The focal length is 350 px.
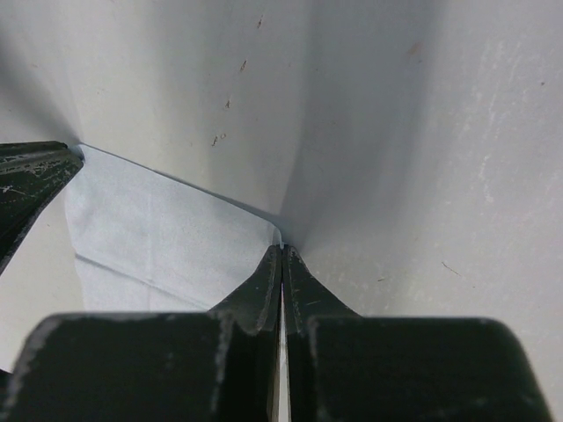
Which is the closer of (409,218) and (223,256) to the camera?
(409,218)

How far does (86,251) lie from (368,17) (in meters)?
0.189

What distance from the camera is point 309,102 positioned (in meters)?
0.119

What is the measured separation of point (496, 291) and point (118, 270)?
7.46 inches

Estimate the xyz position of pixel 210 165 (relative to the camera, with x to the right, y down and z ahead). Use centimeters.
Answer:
(-3.0, -1.6, 14.4)

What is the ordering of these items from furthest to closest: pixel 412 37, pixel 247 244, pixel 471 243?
pixel 247 244
pixel 471 243
pixel 412 37

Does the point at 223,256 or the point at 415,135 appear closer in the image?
the point at 415,135

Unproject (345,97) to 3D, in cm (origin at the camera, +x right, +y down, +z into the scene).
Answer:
(2.1, -3.6, 11.5)

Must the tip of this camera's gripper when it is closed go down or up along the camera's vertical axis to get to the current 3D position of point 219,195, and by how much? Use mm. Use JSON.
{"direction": "up", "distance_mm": 21}

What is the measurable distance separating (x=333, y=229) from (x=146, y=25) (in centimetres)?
10.3

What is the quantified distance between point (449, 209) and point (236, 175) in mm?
82

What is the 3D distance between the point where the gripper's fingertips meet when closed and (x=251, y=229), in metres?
0.015

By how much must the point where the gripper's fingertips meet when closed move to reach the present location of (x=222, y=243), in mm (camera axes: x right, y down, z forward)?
(-27, 1, 13)

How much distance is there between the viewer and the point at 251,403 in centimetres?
5.5

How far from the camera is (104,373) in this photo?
31 mm

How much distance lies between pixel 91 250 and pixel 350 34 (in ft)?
0.584

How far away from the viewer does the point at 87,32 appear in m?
0.134

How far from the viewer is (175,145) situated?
145mm

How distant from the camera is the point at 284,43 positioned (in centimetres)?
11.3

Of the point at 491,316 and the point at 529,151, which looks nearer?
the point at 529,151

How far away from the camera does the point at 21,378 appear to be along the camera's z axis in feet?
0.101

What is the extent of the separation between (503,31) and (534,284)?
0.088 metres

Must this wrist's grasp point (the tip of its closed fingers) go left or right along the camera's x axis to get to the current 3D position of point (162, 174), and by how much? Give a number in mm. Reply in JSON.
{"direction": "left", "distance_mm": 53}

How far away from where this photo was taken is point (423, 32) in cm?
9.9

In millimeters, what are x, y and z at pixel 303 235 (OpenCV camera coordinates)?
(9, 13, 146)

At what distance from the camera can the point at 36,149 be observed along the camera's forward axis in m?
0.147

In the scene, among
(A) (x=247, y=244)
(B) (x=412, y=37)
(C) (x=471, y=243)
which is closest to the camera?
(B) (x=412, y=37)
